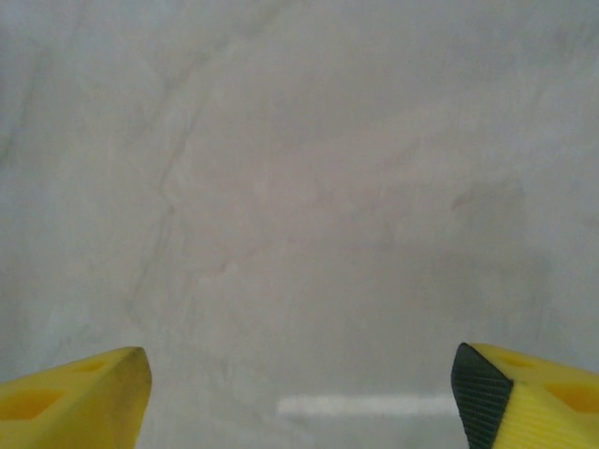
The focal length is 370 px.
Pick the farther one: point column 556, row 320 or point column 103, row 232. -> point column 103, row 232
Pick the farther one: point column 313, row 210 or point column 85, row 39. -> point column 85, row 39
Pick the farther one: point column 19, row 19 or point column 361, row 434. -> point column 19, row 19
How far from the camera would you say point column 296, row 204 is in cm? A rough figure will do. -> 20
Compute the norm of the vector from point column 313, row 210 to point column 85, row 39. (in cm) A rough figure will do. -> 23
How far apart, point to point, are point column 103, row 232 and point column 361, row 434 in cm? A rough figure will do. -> 23
